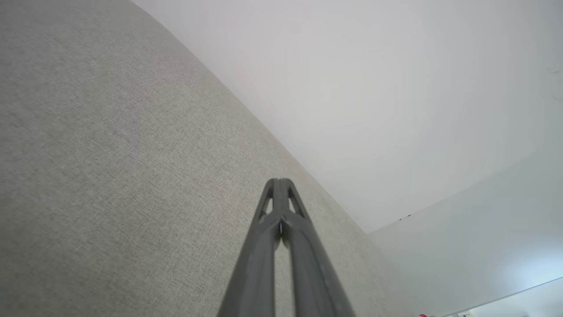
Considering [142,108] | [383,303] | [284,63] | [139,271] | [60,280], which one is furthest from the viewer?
[284,63]

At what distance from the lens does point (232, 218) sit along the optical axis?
0.803ft

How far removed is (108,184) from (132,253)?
0.196 ft

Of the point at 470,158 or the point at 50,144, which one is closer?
the point at 50,144

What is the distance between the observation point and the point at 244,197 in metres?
0.278

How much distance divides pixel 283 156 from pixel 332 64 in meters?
0.318

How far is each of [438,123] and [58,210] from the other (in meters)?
0.806

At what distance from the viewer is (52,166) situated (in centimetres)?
14.7

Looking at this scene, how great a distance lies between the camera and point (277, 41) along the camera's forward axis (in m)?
0.566

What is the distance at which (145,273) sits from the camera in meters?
0.158

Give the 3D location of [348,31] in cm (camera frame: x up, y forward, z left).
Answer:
(34.2, 53.3, -16.5)

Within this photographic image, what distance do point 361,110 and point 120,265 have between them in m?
0.648

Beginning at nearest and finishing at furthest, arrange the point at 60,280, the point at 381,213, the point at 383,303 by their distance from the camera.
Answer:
the point at 60,280 → the point at 383,303 → the point at 381,213

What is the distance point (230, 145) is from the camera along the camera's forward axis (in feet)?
1.057

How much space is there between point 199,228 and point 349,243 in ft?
1.113

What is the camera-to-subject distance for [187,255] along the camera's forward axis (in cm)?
18.7

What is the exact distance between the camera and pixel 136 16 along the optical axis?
0.356 meters

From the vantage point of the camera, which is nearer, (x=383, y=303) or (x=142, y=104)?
(x=142, y=104)

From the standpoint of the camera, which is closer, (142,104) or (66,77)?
(66,77)

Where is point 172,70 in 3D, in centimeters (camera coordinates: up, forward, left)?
(15.0, 32.8, 17.1)

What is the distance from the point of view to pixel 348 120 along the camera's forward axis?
0.660 m

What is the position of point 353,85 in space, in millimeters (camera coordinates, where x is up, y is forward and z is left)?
(231, 603, -201)

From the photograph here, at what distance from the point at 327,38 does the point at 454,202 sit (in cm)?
73.6
